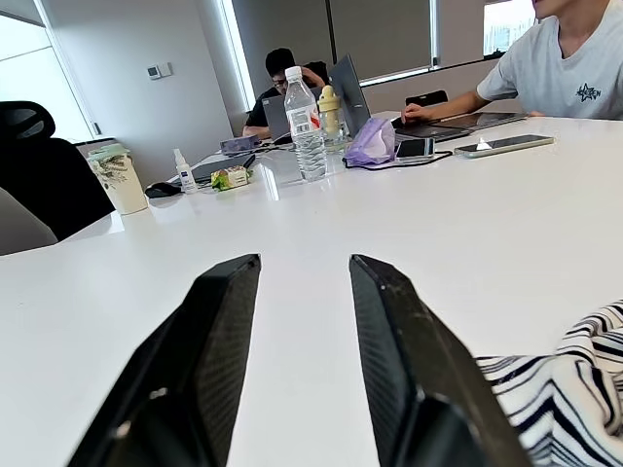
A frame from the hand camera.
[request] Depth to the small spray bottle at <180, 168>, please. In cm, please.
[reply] Looks like 81.8 centimeters.
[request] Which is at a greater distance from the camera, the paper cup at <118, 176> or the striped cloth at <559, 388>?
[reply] The paper cup, I'd say.
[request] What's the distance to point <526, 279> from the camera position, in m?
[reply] Maybe 0.235 meters.
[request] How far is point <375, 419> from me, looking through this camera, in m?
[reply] Point <375, 419> sits about 0.071 meters away.
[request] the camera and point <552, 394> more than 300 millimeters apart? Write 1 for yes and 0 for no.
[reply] 0
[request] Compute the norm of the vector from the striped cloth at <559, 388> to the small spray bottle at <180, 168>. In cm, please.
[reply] Roughly 88.9 centimeters in a straight line.
